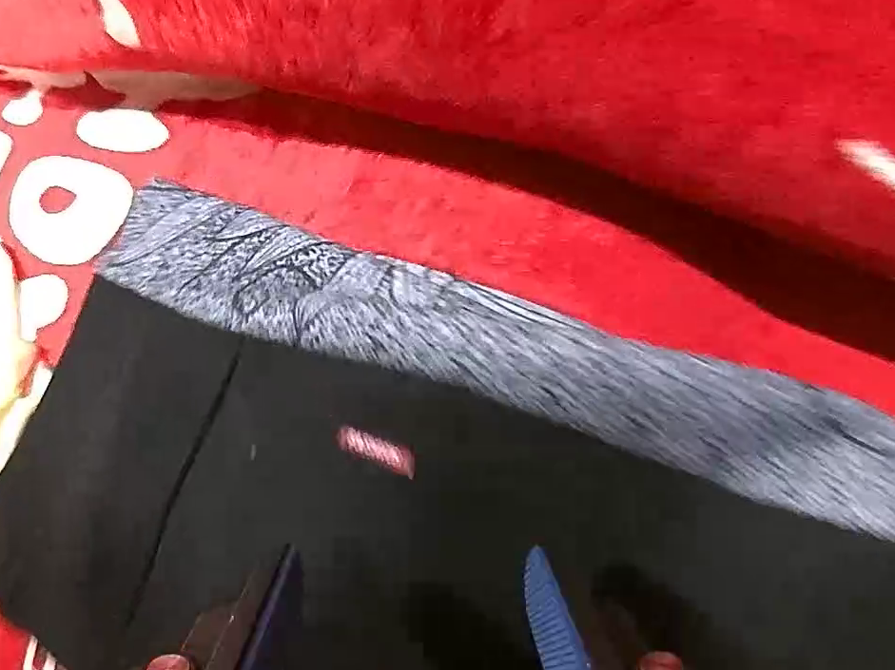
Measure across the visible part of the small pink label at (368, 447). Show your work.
True size: about 2.5 cm
Edges: (335, 435), (414, 465)
Apparent size = sqrt((414 - 335)^2 + (465 - 435)^2) = 85 px
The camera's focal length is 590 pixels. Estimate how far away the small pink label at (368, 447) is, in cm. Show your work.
Depth = focal length * true size / apparent size = 590 * 2.5 / 85 = 17.4 cm
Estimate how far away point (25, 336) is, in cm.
23.8
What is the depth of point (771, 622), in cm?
13.1
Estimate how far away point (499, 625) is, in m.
0.146
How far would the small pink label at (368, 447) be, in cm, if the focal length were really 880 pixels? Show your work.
Depth = focal length * true size / apparent size = 880 * 2.5 / 85 = 25.9 cm
